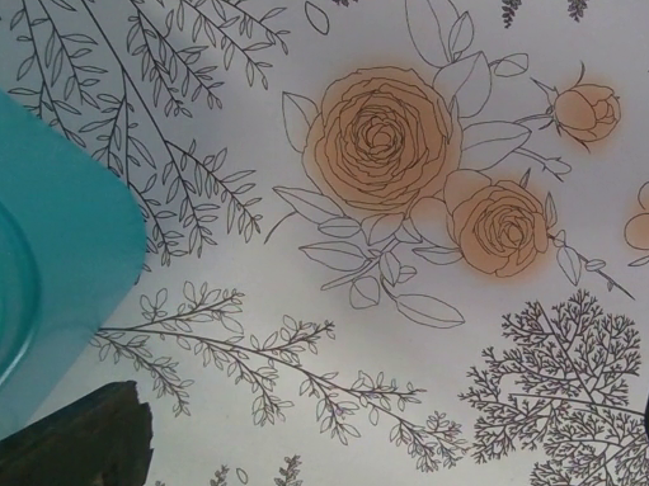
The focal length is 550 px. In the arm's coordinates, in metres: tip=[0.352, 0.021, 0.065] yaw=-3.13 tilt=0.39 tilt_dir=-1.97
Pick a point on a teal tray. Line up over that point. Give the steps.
Teal tray: at (1, 269)
Where the gripper would land: (380, 320)
Offset right in the picture ≈ -0.065 m
Offset up in the picture ≈ 0.028 m
Picture right, in the arm's axes = (cos(yaw), sin(yaw)) = (cos(-3.13), sin(-3.13)) = (-1.000, -0.012)
Picture up, in the arm's axes = (-sin(yaw), cos(yaw)) = (0.012, -1.000)
Move = offset right * picture right + offset up * picture up = -0.065 * (-1.000, -0.012) + 0.028 * (0.012, -1.000) = (0.065, -0.027) m
New position = tip + move = (0.352, 0.021) + (0.065, -0.027) = (0.417, -0.006) m
Length of the move = sqrt(0.065^2 + (-0.027)^2) = 0.070 m
Already lined up (within 0.02 m)? 0.070 >= 0.02, so no
